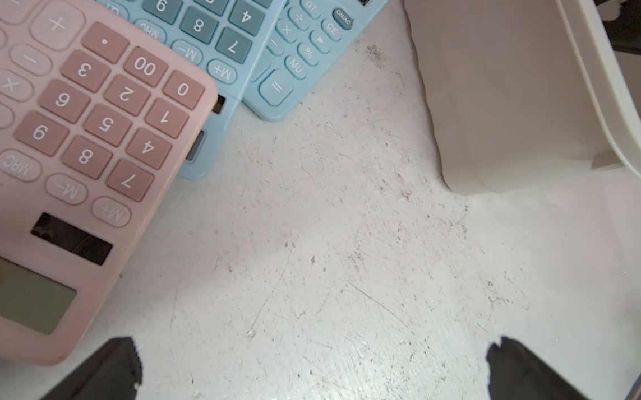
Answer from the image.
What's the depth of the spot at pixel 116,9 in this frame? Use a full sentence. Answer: The distance from the camera to the spot at pixel 116,9 is 18.7cm.
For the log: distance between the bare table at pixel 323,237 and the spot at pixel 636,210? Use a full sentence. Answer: The vector from the bare table at pixel 323,237 to the spot at pixel 636,210 has a length of 38.2cm.
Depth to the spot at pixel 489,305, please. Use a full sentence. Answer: From the lens, the spot at pixel 489,305 is about 30.7cm away.
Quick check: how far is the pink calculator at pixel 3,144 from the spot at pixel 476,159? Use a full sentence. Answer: Between the pink calculator at pixel 3,144 and the spot at pixel 476,159, the distance is 27.5cm.
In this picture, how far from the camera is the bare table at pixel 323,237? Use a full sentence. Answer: The bare table at pixel 323,237 appears at a camera distance of 25.7cm.
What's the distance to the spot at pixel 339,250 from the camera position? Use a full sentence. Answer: From the lens, the spot at pixel 339,250 is about 26.0cm away.
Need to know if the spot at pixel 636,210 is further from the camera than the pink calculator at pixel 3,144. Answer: yes
